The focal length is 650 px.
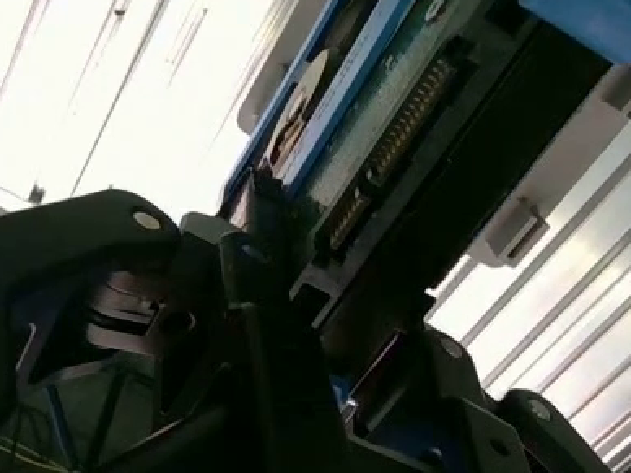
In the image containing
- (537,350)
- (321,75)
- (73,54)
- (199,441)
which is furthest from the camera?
(537,350)

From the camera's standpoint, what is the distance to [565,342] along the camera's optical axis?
494 mm

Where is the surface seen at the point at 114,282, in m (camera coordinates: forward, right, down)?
(0.104, -0.033, 0.008)

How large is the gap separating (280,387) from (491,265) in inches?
15.18

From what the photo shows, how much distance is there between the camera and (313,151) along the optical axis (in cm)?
15.5

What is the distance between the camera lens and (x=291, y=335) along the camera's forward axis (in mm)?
96

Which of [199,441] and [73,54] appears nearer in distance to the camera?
[199,441]

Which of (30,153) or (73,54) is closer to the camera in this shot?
(73,54)

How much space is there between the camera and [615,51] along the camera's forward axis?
10.3 cm

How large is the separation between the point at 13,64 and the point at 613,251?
0.411 meters

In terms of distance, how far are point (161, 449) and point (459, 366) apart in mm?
67

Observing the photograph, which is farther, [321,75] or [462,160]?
[321,75]

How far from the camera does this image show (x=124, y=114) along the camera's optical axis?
15.77 inches

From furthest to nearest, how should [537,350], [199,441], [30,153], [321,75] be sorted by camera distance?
[537,350], [30,153], [321,75], [199,441]

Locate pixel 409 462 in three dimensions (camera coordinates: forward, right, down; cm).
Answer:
(9.3, 1.4, 3.3)

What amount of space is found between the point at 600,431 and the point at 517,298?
0.161m

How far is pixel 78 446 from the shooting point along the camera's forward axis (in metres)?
1.478

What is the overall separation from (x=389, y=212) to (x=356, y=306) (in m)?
0.020

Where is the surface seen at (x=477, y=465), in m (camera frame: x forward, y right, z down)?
(0.089, 0.023, 0.032)

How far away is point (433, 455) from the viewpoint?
0.352 ft

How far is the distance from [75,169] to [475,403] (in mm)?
361

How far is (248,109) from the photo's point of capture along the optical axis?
1.309 feet

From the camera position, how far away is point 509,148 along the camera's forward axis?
0.112m
